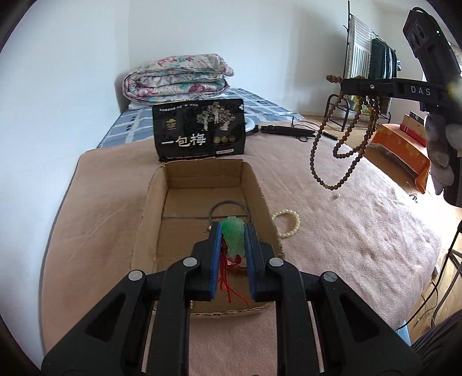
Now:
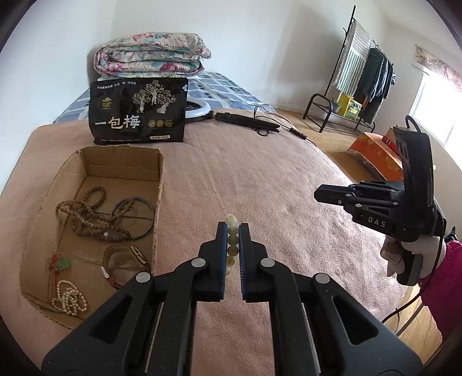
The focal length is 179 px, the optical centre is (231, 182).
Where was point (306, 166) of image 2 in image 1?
[344, 162]
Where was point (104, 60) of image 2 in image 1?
[133, 87]
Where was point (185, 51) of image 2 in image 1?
[210, 71]
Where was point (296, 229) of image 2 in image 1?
[350, 210]
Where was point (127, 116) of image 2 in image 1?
[193, 135]
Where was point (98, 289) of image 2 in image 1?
hidden
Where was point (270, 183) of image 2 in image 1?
[323, 178]
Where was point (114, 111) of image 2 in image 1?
[179, 131]
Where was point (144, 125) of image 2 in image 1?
[209, 142]
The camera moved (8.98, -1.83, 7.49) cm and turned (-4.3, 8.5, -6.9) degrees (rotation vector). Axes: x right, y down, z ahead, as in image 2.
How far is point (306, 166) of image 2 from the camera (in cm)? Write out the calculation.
Same point in image 1: (344, 162)
Lens distortion: too large to triangulate
Depth ≈ 44.9 cm
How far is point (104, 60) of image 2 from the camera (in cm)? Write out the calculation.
Same point in image 1: (133, 87)
Lens distortion: too large to triangulate
Depth ≈ 64.6 cm
